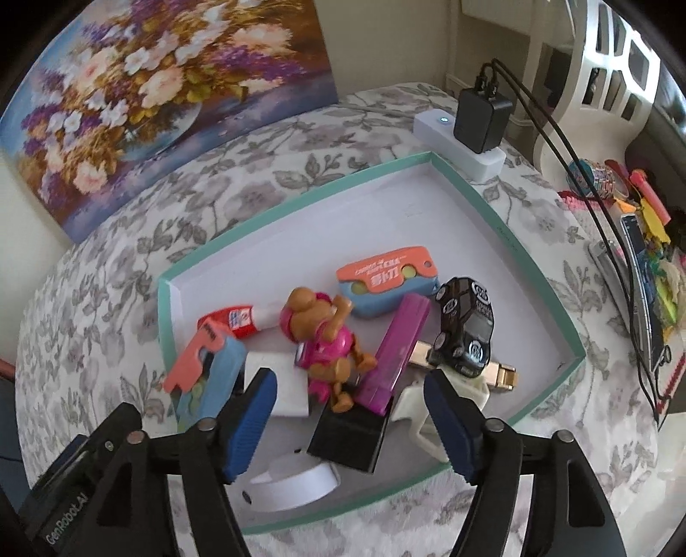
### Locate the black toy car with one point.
(465, 328)

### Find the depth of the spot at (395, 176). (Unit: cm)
Maybe 23.0 cm.

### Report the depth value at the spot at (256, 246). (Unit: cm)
23.1 cm, roughly.

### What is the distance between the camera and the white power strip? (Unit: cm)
23.0 cm, roughly.

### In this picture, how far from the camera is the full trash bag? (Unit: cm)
I can't find the full trash bag in this picture.

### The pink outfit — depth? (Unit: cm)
Roughly 14.3 cm.

